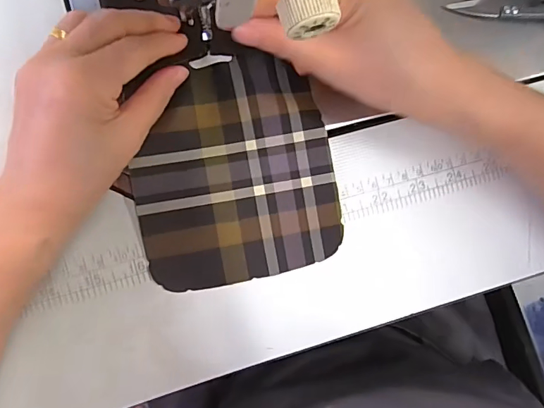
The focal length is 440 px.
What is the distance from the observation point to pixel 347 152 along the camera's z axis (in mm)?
271

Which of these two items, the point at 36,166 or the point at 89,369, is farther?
the point at 89,369

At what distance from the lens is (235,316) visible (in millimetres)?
264

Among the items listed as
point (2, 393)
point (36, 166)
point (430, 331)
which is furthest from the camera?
point (430, 331)

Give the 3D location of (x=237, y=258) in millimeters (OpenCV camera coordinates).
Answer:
(-20, 32, 264)

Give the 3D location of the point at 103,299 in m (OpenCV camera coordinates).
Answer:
(-0.097, 0.054, 0.255)

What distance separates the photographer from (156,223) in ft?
0.844

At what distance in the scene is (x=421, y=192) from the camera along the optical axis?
0.902 ft

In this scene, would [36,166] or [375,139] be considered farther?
[375,139]

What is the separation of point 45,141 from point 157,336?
0.125 meters

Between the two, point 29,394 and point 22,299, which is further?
point 29,394

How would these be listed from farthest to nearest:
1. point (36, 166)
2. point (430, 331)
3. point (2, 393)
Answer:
point (430, 331) > point (2, 393) > point (36, 166)

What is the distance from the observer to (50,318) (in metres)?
0.251

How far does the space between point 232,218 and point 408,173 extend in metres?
0.113

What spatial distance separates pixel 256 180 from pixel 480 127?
12.5 centimetres

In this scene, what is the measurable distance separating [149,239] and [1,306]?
0.078 meters

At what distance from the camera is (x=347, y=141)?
271 millimetres

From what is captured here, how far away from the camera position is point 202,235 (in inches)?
10.30

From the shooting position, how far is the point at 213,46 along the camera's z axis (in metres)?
0.255

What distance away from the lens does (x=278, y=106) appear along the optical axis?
0.258 meters

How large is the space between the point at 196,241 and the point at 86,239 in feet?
0.205

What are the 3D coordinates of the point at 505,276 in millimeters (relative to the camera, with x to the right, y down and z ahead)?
(148, 46, 280)

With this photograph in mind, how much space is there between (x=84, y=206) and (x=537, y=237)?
272mm
